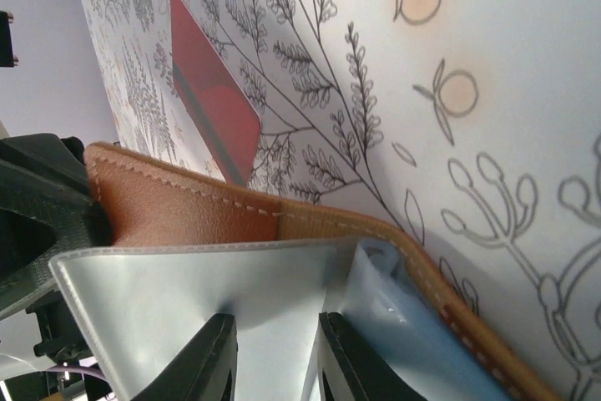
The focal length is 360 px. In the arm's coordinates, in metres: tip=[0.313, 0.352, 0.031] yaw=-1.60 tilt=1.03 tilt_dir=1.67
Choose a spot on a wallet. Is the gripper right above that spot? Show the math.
Wallet: at (170, 208)
Spot straight below the gripper: (281, 331)
Offset right in the image ≈ -0.030 m
Offset up in the image ≈ 0.029 m
Image right, in the arm's axes = (cos(yaw), sin(yaw)) = (cos(-1.60), sin(-1.60)) = (-0.029, -1.000)
Image up, in the arm's axes = (-sin(yaw), cos(yaw)) = (1.000, -0.029)
Move = offset right × image right + offset up × image up = -0.030 × (-0.029, -1.000) + 0.029 × (1.000, -0.029) = (0.030, 0.029) m
Target = tip + move = (0.313, 0.352) + (0.030, 0.029) = (0.343, 0.381) m
Length of the move = √(0.030² + 0.029²) = 0.042 m
Lined up (within 0.02 m)? 0.042 ≥ 0.02, so no
